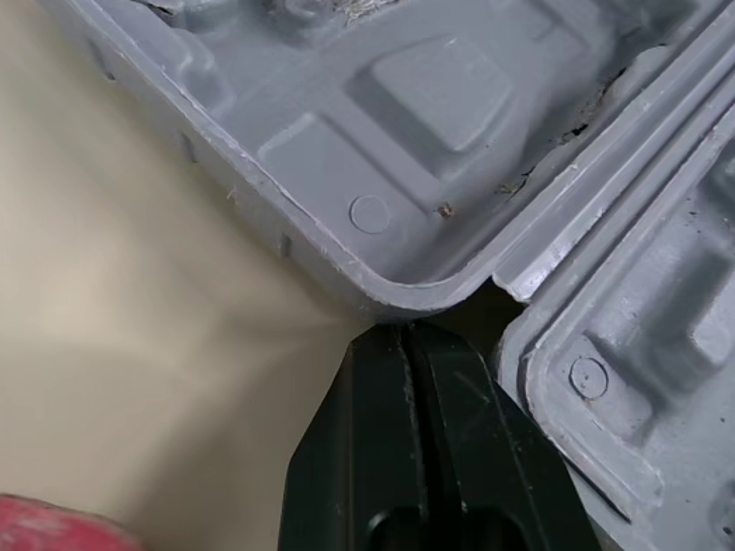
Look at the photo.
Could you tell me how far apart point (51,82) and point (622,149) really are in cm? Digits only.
10.4

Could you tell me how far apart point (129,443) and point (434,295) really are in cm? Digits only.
5.4

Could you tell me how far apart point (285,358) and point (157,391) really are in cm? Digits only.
2.2

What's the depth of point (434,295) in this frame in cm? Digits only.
7.9

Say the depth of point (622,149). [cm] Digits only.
9.8

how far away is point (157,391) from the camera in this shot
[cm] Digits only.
9.0

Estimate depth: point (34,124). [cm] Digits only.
9.9

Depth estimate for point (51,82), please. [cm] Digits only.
10.1

